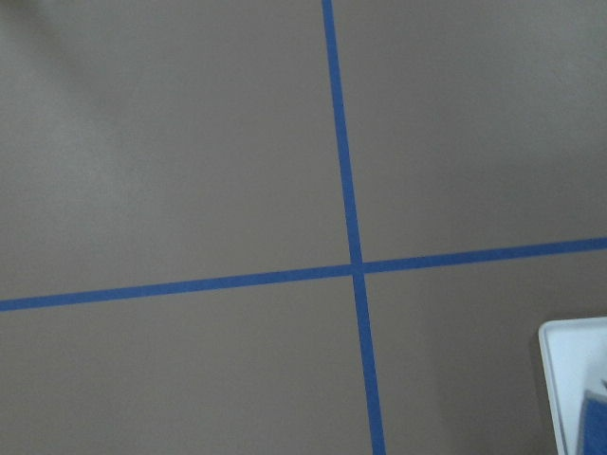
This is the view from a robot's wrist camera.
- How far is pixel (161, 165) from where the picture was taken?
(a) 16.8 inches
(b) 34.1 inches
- (a) 16.8 inches
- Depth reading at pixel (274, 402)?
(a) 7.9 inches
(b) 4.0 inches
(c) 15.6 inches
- (c) 15.6 inches
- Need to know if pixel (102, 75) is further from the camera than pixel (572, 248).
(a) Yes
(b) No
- (a) Yes
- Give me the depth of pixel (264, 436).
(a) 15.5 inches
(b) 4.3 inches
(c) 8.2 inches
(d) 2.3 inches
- (a) 15.5 inches
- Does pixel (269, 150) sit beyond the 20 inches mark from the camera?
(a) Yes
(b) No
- (b) No
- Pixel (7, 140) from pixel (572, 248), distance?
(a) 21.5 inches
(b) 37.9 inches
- (a) 21.5 inches
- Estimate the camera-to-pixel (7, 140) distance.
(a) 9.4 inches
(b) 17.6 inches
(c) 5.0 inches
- (b) 17.6 inches
